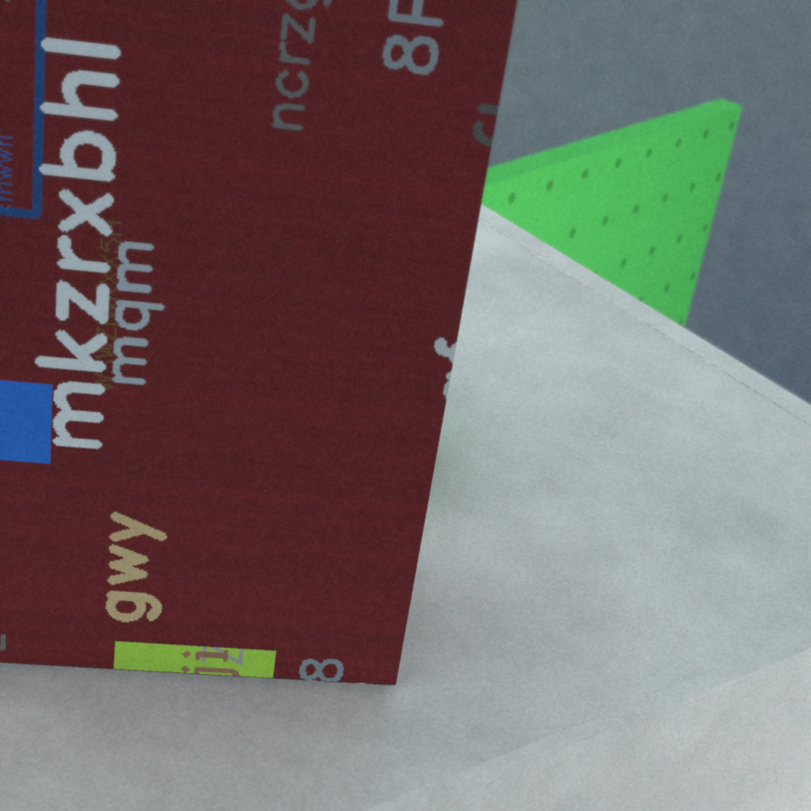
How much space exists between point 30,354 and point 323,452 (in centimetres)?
5.1

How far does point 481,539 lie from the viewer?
31.6 cm

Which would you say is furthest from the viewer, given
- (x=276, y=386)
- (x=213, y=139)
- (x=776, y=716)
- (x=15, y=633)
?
(x=776, y=716)

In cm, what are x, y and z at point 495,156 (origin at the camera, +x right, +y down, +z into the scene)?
(17.5, -48.6, 276.3)

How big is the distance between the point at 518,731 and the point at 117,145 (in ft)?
0.419

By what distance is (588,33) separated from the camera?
8.789 ft

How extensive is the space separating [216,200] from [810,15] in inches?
108.90

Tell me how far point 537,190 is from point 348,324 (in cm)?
74.6

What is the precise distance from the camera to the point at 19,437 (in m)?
0.234

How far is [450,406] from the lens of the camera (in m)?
0.368

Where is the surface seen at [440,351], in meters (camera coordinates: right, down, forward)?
(0.006, -0.009, 0.233)

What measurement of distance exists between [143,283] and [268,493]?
44 mm

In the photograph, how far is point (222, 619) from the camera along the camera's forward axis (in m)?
0.256

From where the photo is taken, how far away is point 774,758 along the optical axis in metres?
0.313

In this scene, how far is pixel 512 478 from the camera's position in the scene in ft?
1.118

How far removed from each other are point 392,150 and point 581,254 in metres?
0.845

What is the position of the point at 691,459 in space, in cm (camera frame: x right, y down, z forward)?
(7.3, 1.4, 36.2)

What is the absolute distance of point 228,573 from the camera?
25.1cm

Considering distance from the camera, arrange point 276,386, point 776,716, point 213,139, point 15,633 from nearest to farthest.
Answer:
1. point 213,139
2. point 276,386
3. point 15,633
4. point 776,716

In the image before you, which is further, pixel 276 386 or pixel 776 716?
pixel 776 716

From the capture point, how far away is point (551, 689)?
27.3cm

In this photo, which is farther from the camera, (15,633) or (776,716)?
(776,716)
